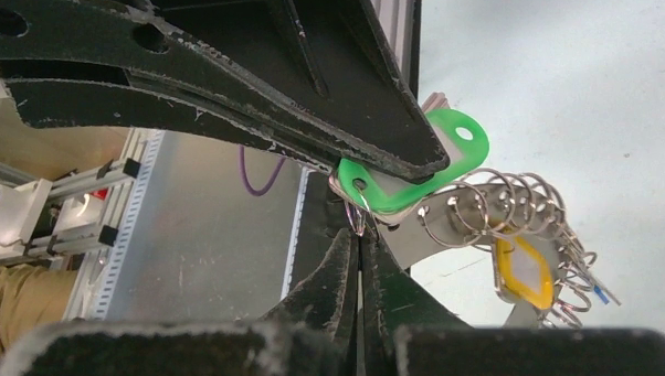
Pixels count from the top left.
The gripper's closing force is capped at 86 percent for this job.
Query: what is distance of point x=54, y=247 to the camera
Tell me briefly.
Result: About 849 millimetres from the camera.
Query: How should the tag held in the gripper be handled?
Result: Grip it firmly by its flat faces and move slowly so that it doesn't slip or snag on the metal rings.
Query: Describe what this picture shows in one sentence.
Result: Black gripper fingers hold a green-edged tag over a pale surface, next to a row of metal rings and a yellow-edged tag.
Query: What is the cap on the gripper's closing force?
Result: 86 percent
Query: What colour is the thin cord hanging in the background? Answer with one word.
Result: Purple
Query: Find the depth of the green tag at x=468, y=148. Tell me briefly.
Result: 134 millimetres or so.
